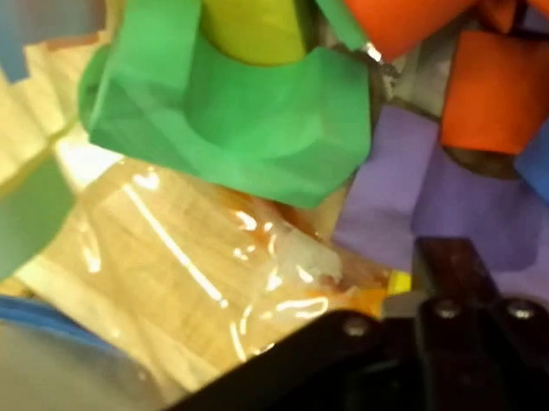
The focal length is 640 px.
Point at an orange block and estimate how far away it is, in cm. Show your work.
Pixel: (515, 73)
Edges: (503, 152), (518, 38)
Apparent size = sqrt((518 - 503)**2 + (152 - 38)**2) = 115 px
Actual size ~ 3.3 cm
Distance = focal length * actual size / apparent size = 640 * 3.3 / 115 = 18.4 cm
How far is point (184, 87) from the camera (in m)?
0.172
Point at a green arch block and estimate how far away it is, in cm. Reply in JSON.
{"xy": [257, 127], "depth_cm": 18.8}
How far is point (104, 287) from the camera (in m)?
0.266
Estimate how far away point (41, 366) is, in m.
0.275
